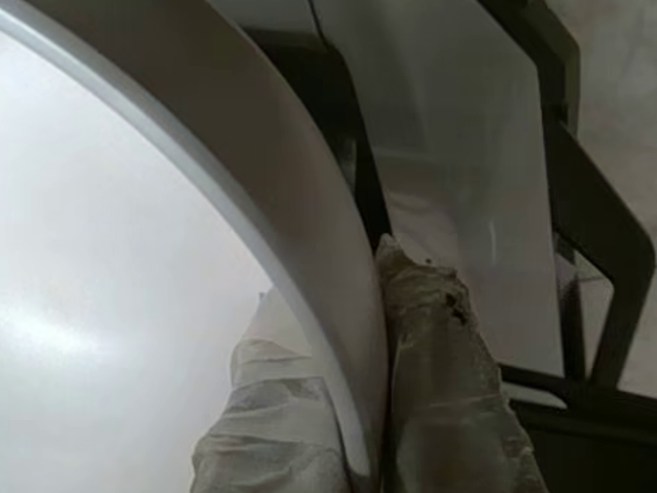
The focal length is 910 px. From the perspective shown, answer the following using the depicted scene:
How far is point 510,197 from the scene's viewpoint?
1.495 ft

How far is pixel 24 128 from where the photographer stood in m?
0.141

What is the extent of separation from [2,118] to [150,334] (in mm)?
45

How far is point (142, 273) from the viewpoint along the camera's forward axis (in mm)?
156

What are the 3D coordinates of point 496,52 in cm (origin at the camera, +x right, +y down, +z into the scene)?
(7.4, -8.5, 41.3)

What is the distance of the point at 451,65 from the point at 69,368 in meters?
0.296

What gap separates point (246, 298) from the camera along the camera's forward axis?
0.155 metres

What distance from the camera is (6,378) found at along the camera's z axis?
16.4cm

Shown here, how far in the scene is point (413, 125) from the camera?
1.454 ft

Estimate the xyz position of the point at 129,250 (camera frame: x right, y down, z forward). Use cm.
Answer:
(-3.4, 0.1, 15.5)

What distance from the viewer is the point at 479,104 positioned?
430 mm

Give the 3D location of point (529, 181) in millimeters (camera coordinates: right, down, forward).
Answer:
(97, -30, 449)

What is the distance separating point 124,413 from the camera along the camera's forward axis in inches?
6.47

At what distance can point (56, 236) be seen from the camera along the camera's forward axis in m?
0.155
